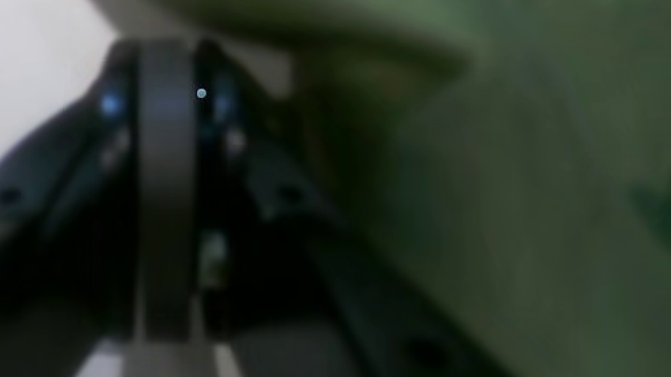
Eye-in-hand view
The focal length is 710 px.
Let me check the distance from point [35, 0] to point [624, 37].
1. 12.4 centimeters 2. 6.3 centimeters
1.
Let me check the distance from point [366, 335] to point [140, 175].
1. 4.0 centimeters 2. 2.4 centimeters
1.
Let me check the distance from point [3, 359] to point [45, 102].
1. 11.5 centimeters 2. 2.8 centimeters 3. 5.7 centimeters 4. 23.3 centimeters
3.
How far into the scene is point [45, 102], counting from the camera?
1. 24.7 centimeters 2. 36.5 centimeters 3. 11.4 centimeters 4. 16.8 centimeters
3.
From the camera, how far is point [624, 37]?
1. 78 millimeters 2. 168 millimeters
2.
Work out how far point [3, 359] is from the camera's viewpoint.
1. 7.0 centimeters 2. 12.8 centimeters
1.
